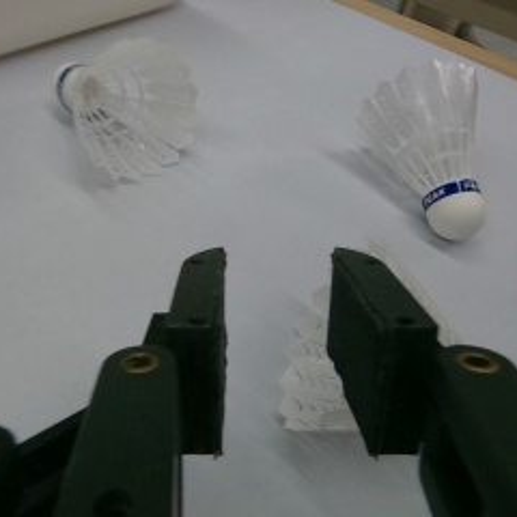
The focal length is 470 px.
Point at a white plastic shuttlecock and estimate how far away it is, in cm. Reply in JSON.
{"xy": [418, 115], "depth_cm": 22.1}
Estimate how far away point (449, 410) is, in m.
0.06
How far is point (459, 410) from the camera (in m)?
0.06
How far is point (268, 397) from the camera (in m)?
0.16
